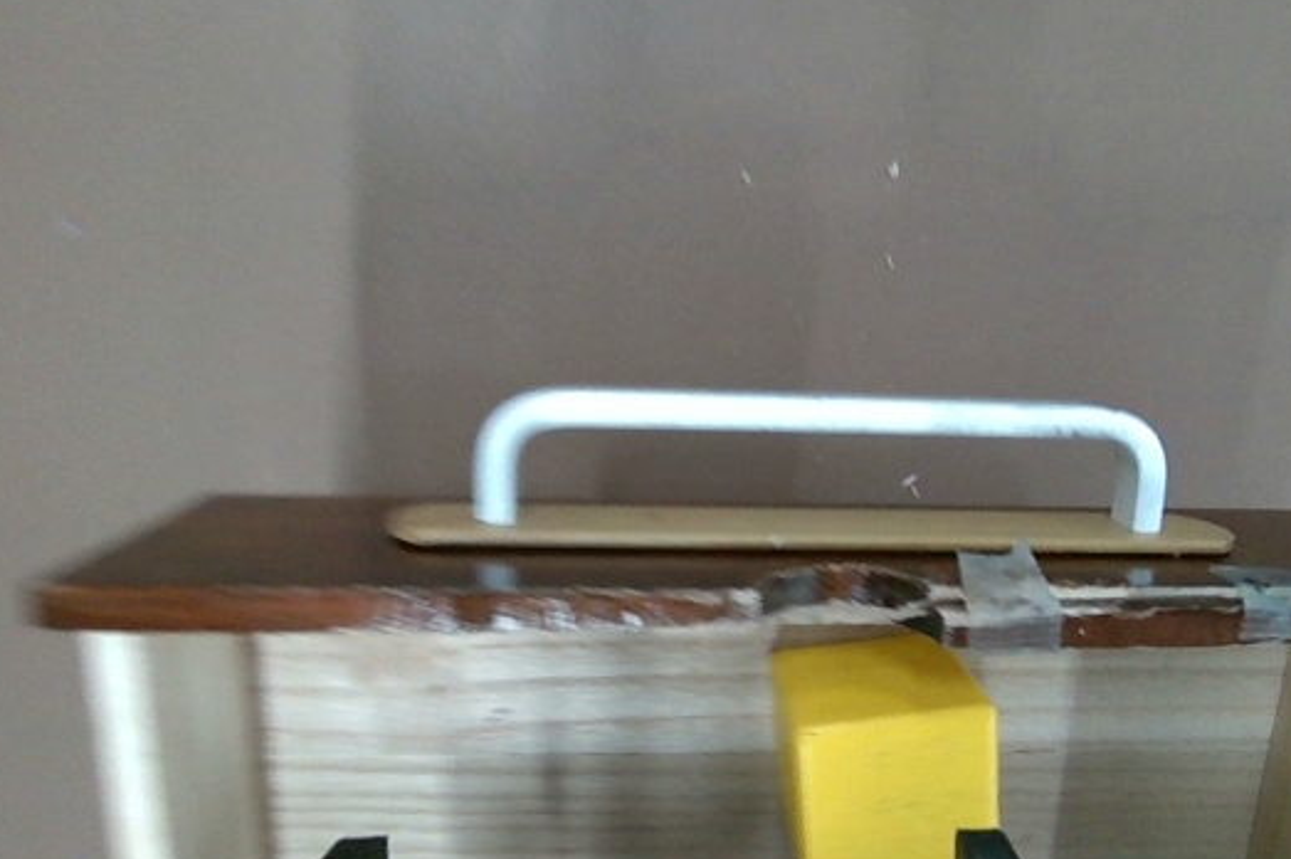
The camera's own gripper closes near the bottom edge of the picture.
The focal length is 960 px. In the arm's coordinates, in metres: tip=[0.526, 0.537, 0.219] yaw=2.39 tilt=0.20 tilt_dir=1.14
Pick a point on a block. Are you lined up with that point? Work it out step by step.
Block: pixel (882, 763)
Spot straight below the gripper: (669, 483)
Offset right in the picture ≈ 0.046 m
Offset up in the picture ≈ -0.014 m
Picture right, in the arm's axes = (cos(yaw), sin(yaw)) = (cos(2.39), sin(2.39)) = (-0.731, 0.683)
Picture up, in the arm's axes = (-sin(yaw), cos(yaw)) = (-0.683, -0.731)
Move = offset right × picture right + offset up × picture up = 0.046 × (-0.731, 0.683) + (-0.014) × (-0.683, -0.731) = (-0.024, 0.042) m
New position = tip + move = (0.526, 0.537) + (-0.024, 0.042) = (0.502, 0.579) m
Distance to move = √((-0.024)² + 0.042²) = 0.048 m
Lined up (within 0.02 m)? 0.048 ≥ 0.02, so no
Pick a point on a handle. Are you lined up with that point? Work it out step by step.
Handle: pixel (823, 420)
Spot straight below the gripper: (669, 483)
Offset right in the picture ≈ 0.036 m
Offset up in the picture ≈ 0.057 m
Picture right, in the arm's axes = (cos(yaw), sin(yaw)) = (cos(2.39), sin(2.39)) = (-0.731, 0.683)
Picture up, in the arm's axes = (-sin(yaw), cos(yaw)) = (-0.683, -0.731)
Move = offset right × picture right + offset up × picture up = 0.036 × (-0.731, 0.683) + 0.057 × (-0.683, -0.731) = (-0.065, -0.017) m
New position = tip + move = (0.526, 0.537) + (-0.065, -0.017) = (0.461, 0.520) m
Distance to move = √((-0.065)² + (-0.017)²) = 0.067 m
Lined up (within 0.02 m)? 0.067 ≥ 0.02, so no
